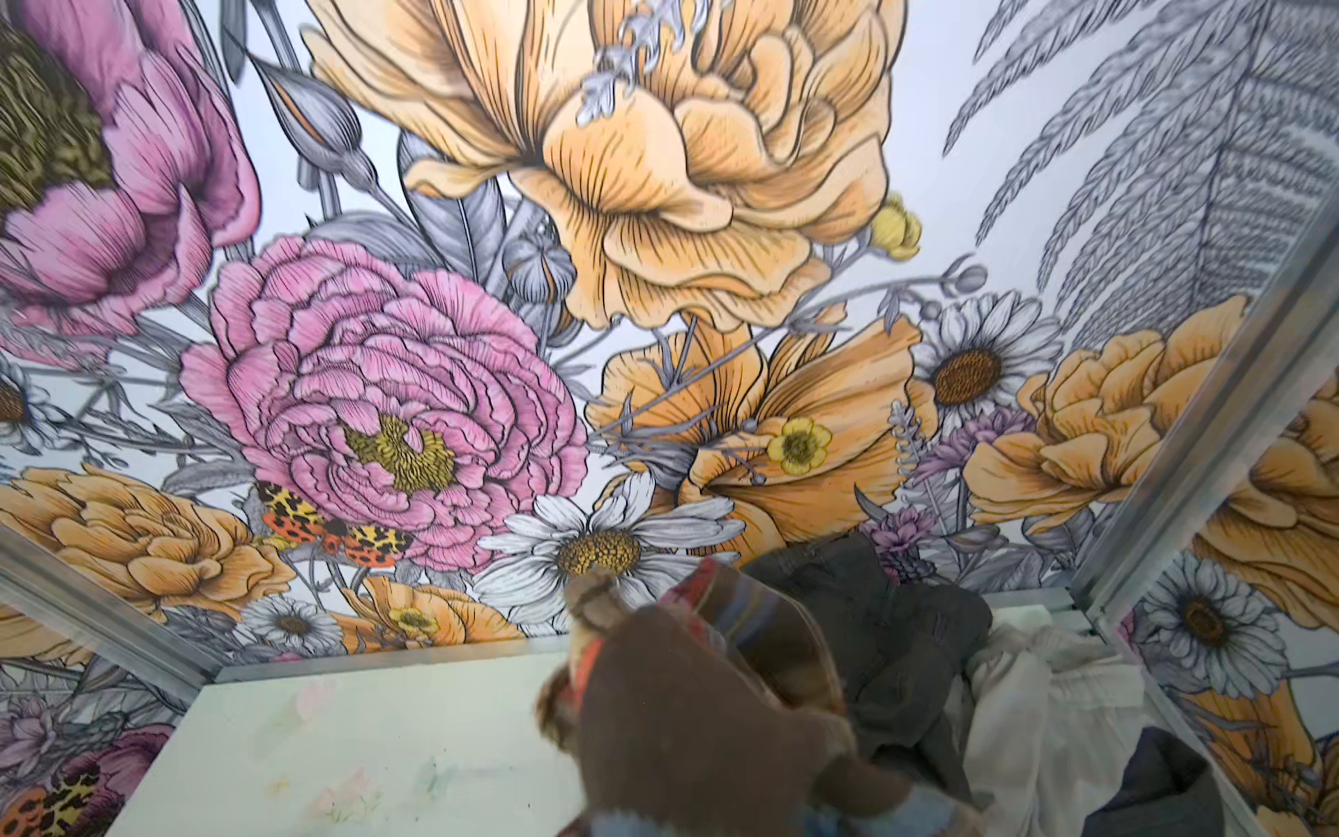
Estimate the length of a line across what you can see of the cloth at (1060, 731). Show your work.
Physical size ~ 14.6 cm
Edge pixels: (969, 731), (1139, 731)
Size in pixels = 1139 - 969 = 170 px
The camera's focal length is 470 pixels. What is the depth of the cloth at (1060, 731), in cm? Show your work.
Depth = focal length * physical size / size in pixels = 470 * 14.6 / 170 = 40.4 cm
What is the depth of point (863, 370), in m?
0.389
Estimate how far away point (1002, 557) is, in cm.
53.7
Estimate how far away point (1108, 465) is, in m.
0.450
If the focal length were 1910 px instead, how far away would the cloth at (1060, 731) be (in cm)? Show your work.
Depth = focal length * physical size / size in pixels = 1910 * 14.6 / 170 = 164.0 cm
